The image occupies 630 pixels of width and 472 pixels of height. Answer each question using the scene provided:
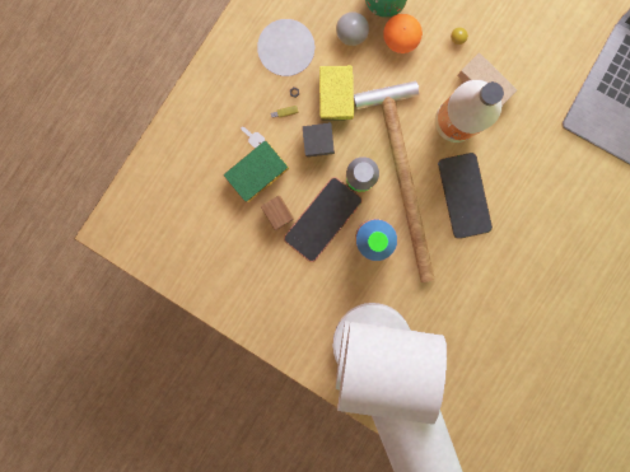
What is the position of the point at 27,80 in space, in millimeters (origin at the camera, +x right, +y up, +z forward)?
(-753, 408, 1888)

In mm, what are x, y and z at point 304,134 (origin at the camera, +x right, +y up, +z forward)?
(-17, 171, 1188)

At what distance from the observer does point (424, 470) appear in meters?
0.86

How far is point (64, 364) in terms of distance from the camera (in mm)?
1912

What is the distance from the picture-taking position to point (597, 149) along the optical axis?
47.95 inches

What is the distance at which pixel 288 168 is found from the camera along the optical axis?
1221 millimetres

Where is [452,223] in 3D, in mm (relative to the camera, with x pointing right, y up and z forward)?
(238, 22, 1225)

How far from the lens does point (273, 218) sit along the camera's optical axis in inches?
47.25

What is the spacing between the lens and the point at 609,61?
3.935ft

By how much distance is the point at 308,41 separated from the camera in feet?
4.02

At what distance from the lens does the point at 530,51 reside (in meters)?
1.22

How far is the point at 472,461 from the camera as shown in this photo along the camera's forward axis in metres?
1.25
